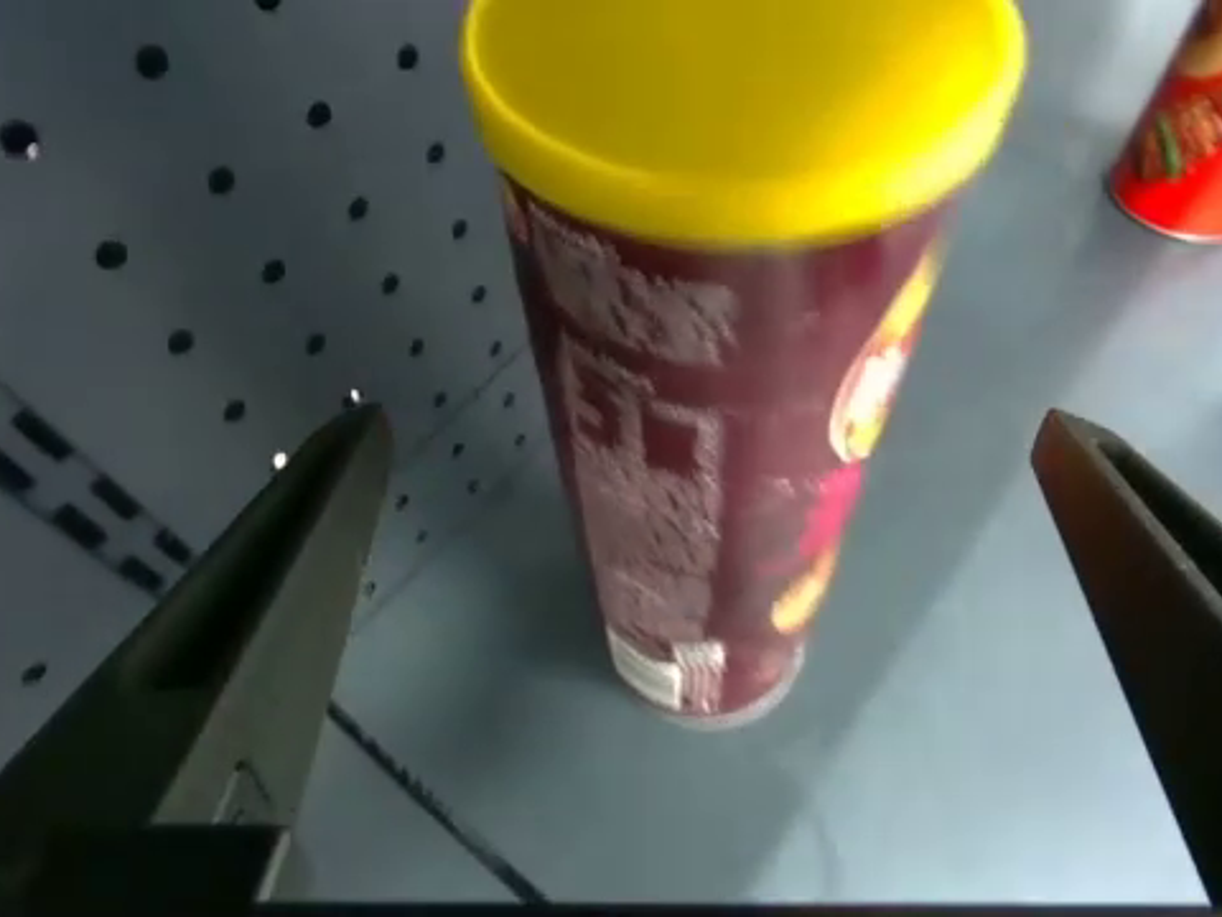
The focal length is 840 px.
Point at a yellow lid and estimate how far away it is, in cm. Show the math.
Pixel: (739, 123)
Opposite edges: (479, 122), (1001, 122)
Size in pixels = 1001 − 479 = 522 px
True size ≈ 5.8 cm
Depth = focal length × true size / size in pixels = 840 × 5.8 / 522 = 9.3 cm
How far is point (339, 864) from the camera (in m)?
0.245
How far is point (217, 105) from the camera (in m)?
0.165
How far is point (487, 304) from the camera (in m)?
0.261
